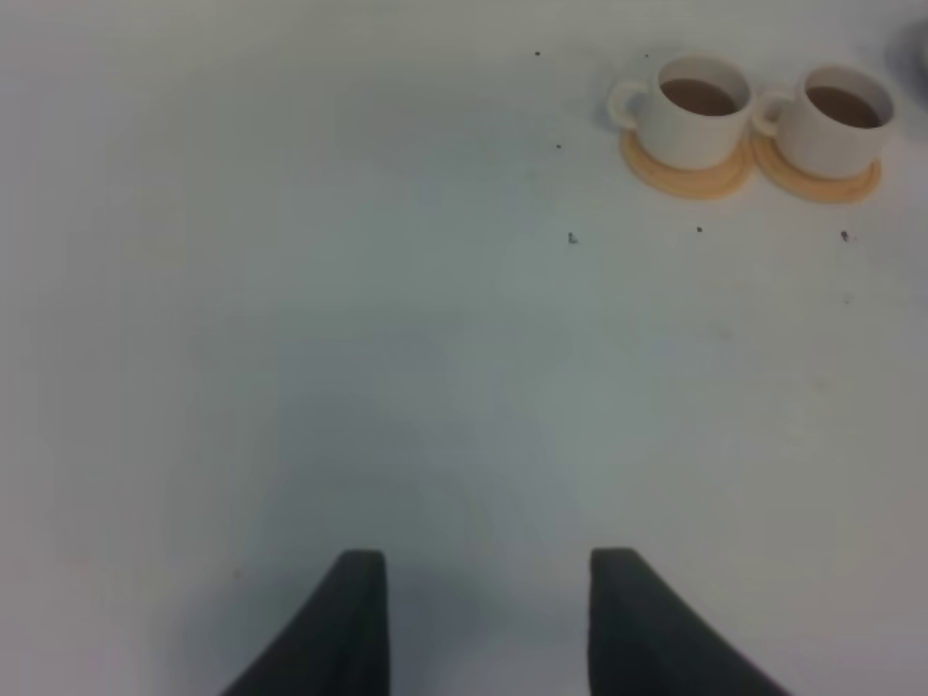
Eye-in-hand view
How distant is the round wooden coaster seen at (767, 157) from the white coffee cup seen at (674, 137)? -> About 64mm, straight-line.
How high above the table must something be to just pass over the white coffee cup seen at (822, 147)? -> Its top is 49mm up.
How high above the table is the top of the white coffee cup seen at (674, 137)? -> It reaches 45mm.
